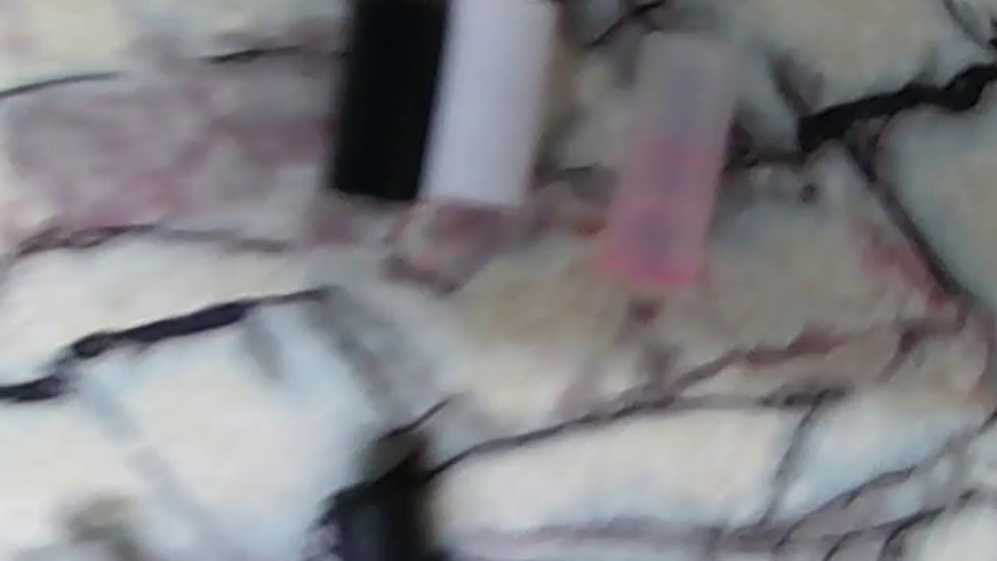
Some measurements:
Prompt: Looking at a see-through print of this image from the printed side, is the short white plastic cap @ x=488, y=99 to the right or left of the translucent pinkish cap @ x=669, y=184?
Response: left

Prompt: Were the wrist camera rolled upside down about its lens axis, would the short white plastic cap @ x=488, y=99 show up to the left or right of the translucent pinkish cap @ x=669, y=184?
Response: right

